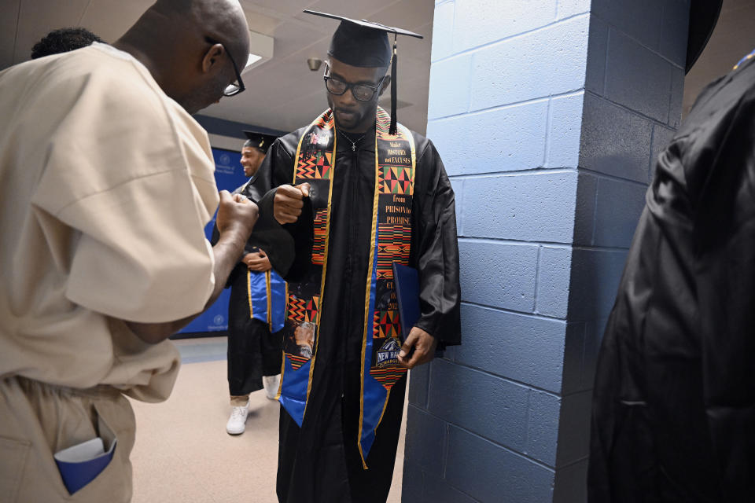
Give me the range from the camera to the tan uniform sleeve at pixel (131,205).
a) 1.57m
b) 0.42m
c) 0.82m
Answer: c
Say the depth of the mortarboard tassel at pixel (393,89).
a) 1.56m
b) 3.02m
Answer: a
How far is the blue diploma folder at pixel (406,296) from me, looking through this camera?
a) 0.74m
b) 1.51m
Answer: b
Where along the depth axis is the black-rimmed eyeglasses at pixel (355,88), counting from the camera?
a) 14.21m
b) 3.30m
c) 6.85m
d) 1.59m
Answer: d
